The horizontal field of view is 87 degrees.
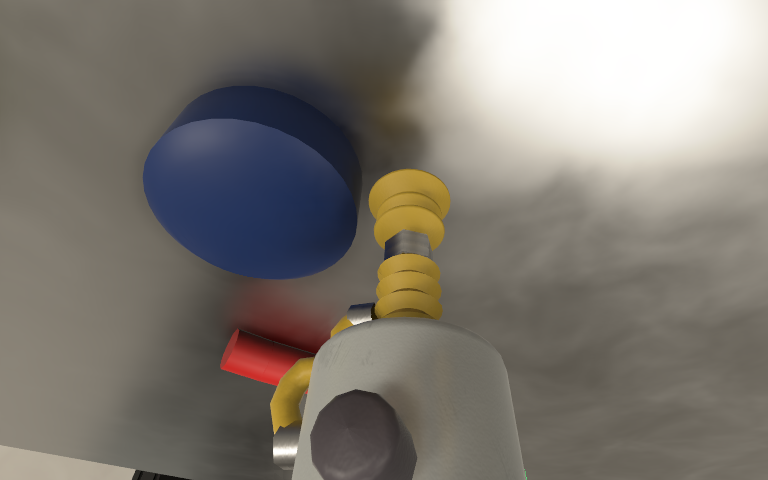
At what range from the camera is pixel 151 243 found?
0.17 m

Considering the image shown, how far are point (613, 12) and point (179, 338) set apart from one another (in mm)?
245

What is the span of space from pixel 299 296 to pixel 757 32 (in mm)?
185

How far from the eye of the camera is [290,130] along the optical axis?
11.2 centimetres

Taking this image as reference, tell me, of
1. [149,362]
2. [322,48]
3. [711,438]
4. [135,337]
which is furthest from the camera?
[711,438]

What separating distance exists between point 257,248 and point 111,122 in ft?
0.21

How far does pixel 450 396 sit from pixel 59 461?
298.0 centimetres

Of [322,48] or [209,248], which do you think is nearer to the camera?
[322,48]

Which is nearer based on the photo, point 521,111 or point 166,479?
point 521,111

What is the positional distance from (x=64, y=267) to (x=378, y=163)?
160 millimetres

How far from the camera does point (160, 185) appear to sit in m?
0.12

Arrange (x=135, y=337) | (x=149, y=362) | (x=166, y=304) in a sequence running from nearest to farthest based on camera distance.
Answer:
(x=166, y=304) → (x=135, y=337) → (x=149, y=362)

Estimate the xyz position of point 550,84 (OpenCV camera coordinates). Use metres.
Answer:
(0.048, -0.045, 0.118)

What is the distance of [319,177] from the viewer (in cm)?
11.7

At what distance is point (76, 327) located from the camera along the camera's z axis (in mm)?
228

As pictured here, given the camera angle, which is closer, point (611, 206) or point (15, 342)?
point (611, 206)

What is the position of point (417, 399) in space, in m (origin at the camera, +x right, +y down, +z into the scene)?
(0.005, 0.024, 0.061)

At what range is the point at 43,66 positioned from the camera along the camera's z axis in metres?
0.12

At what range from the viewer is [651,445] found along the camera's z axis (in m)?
0.31

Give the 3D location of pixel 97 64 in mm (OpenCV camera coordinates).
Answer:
(-85, -52, 120)

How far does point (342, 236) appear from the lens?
0.13 m

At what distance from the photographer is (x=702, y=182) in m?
0.14

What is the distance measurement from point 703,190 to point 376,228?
118 mm
